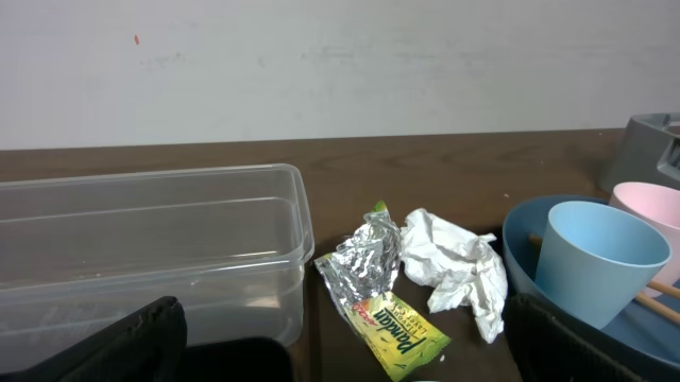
Question: Quick one: lateral offset from the jaws to the light-blue cup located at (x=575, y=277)?
Answer: right by 167 mm

Question: Do we move right or left to line up with the light-blue bowl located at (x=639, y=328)?
Answer: right

Question: Where is the light-blue bowl vertically relative to where my hand is pointing, in the wrist camera image?
Answer: down by 150 mm

Question: 300 mm forward along the gripper axis — would that still leave it short of the light-blue cup? Answer yes or no.
Answer: no

Question: how far is the light-blue bowl in front of gripper along the direction its pointing
Answer: 131 mm

